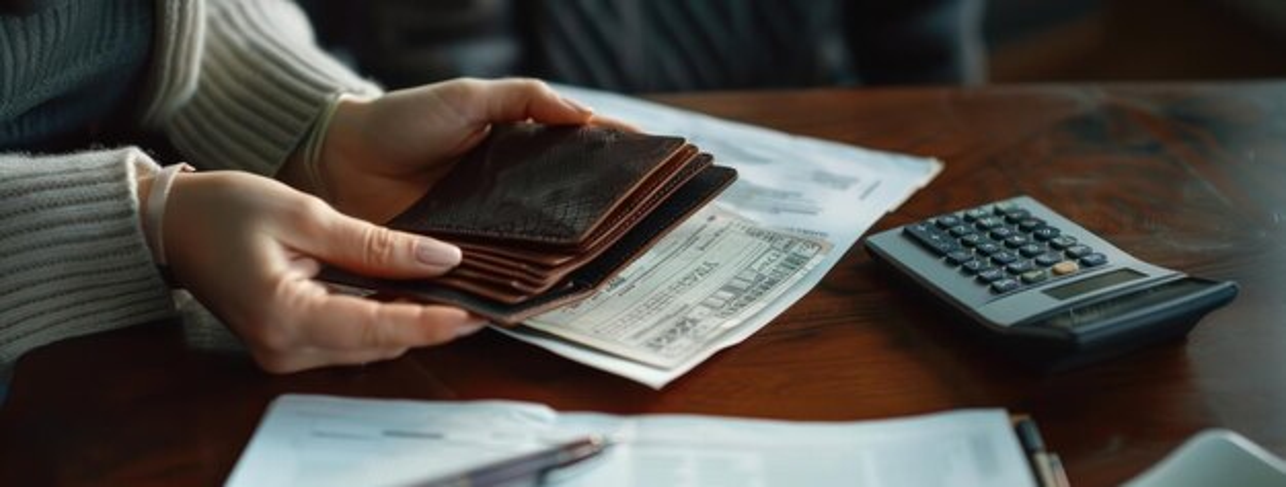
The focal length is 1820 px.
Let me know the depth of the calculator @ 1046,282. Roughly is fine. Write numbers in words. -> Seven hundred forty-one millimetres
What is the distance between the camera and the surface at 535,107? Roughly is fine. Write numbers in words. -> Eight hundred forty-six millimetres
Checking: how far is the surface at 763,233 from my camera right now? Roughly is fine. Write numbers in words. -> Eight hundred thirty-one millimetres
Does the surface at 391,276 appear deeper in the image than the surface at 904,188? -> No
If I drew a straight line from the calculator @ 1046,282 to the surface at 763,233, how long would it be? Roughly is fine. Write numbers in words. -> One hundred forty-three millimetres
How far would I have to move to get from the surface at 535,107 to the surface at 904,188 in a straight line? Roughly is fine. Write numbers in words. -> One hundred eighty-seven millimetres
